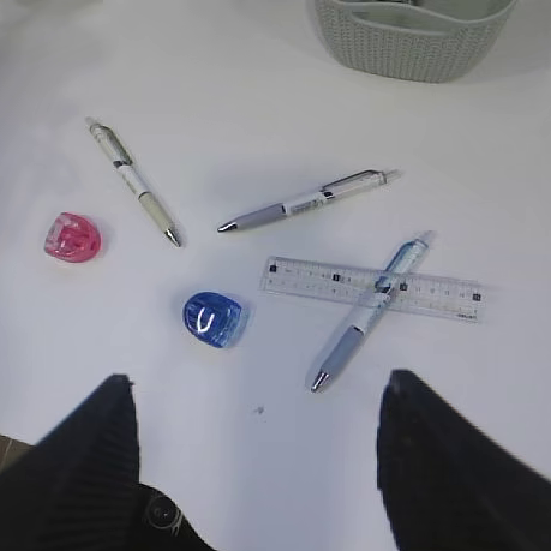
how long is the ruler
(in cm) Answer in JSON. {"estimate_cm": 16.3}
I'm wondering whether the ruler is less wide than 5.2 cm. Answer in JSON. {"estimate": true}
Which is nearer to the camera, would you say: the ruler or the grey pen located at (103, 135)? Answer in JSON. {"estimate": "ruler"}
